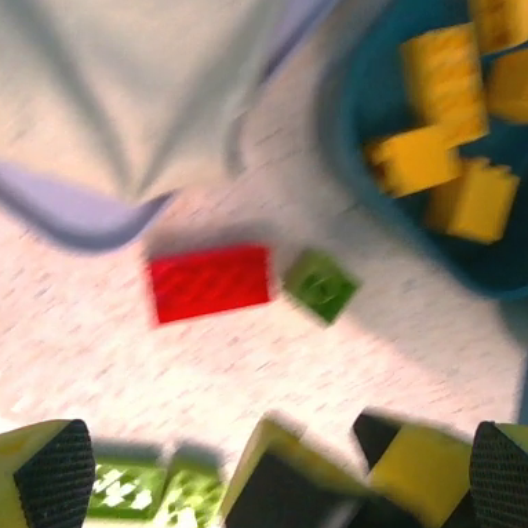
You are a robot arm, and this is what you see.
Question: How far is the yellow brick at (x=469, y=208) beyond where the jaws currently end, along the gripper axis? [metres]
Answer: 0.216m.

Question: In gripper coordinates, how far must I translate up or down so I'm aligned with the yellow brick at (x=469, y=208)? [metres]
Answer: Move 0.043m down.

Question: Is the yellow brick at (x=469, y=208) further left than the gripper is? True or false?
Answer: false

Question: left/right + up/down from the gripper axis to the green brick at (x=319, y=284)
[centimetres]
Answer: It's 2.0cm to the right and 7.7cm down.

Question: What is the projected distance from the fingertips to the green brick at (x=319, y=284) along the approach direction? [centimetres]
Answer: I'd say 18.8cm.

